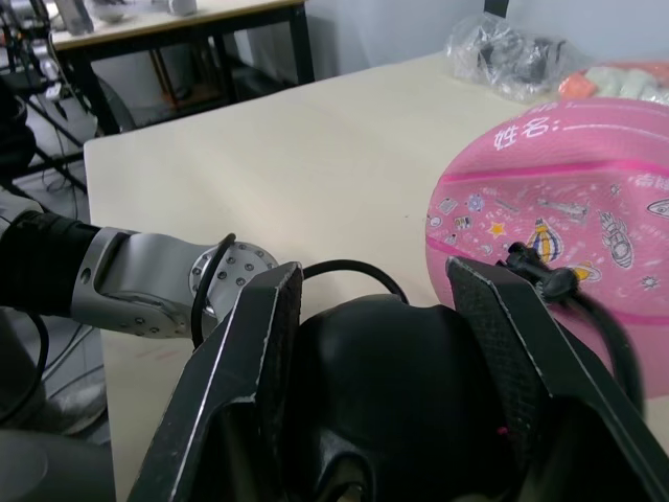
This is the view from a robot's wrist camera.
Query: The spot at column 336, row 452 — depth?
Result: about 6 cm
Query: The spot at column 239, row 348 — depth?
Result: about 6 cm
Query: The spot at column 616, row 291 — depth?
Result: about 19 cm
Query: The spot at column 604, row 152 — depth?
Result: about 19 cm
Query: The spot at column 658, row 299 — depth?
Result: about 18 cm
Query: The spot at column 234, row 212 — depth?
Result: about 48 cm
